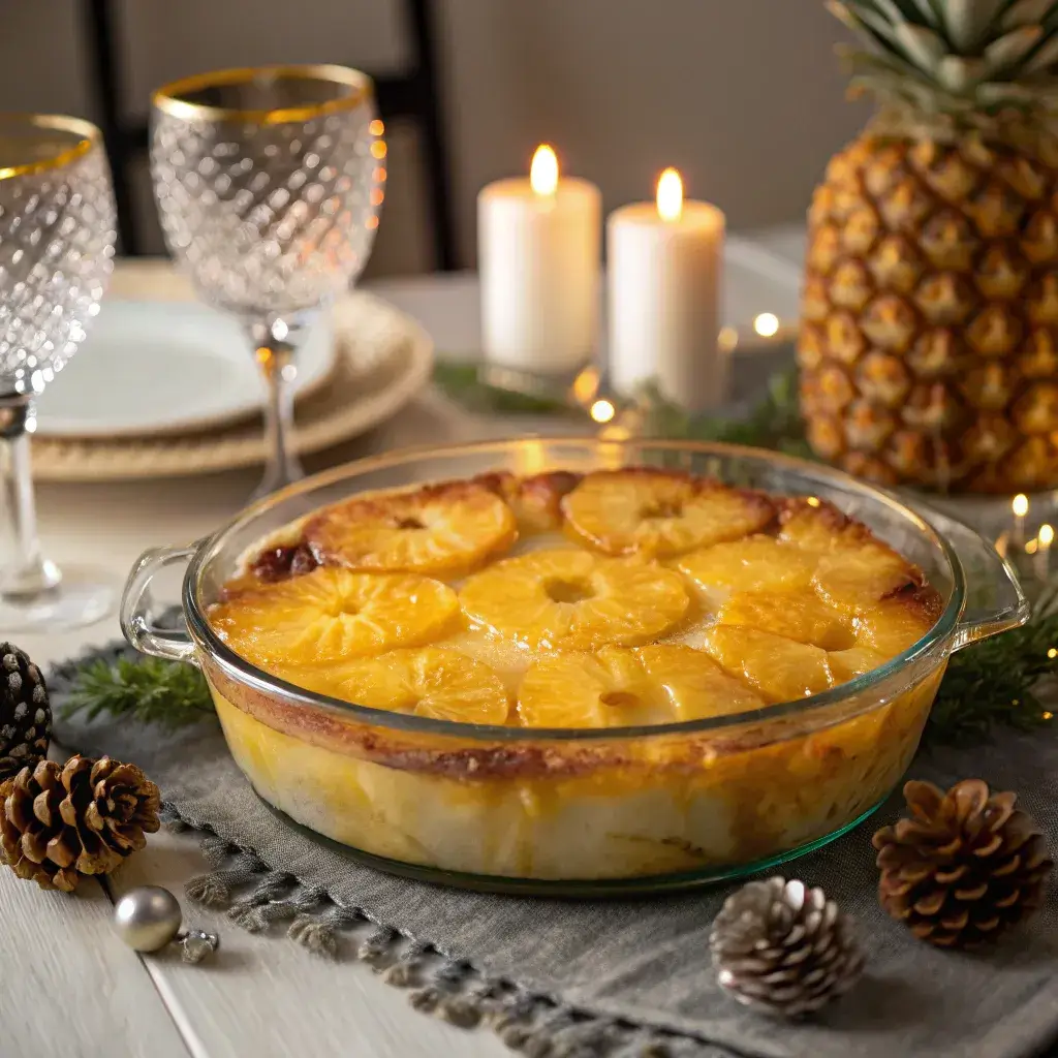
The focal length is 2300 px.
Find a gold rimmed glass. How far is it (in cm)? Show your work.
Position in the image: (271, 206)
Endpoints: (265, 69), (280, 485)
Apparent size = sqrt((280 - 265)^2 + (485 - 69)^2) = 416 px
Physical size: about 17.5 cm
Distance from the camera = focal length * physical size / apparent size = 2300 * 17.5 / 416 = 96.8 cm
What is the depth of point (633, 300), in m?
1.109
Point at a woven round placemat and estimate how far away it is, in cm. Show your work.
Position in the image: (318, 416)
Endpoints: (33, 455), (433, 350)
Apparent size = sqrt((433 - 33)^2 + (455 - 350)^2) = 414 px
Physical size: about 18.9 cm
Distance from the camera = focal length * physical size / apparent size = 2300 * 18.9 / 414 = 105.0 cm
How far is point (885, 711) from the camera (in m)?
0.725
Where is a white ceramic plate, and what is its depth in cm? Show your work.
Position in the image: (166, 373)
Endpoints: (43, 393), (334, 346)
Apparent size = sqrt((334 - 43)^2 + (393 - 346)^2) = 295 px
Physical size: about 13.8 cm
Distance from the camera = focal length * physical size / apparent size = 2300 * 13.8 / 295 = 107.6 cm
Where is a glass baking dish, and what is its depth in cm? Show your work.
Position in the image: (579, 776)
Endpoints: (141, 649), (1023, 617)
Apparent size = sqrt((1023 - 141)^2 + (649 - 617)^2) = 883 px
Physical size: about 27.4 cm
Distance from the camera = focal length * physical size / apparent size = 2300 * 27.4 / 883 = 71.4 cm
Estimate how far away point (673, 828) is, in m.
0.702
